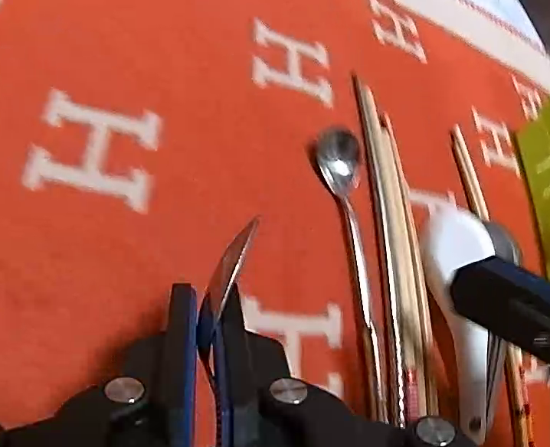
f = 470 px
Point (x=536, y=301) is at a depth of 132 millimeters.
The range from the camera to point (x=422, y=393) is 199 millimeters.
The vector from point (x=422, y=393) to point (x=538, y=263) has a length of 155 millimeters.
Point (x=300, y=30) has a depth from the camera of 255 millimeters.
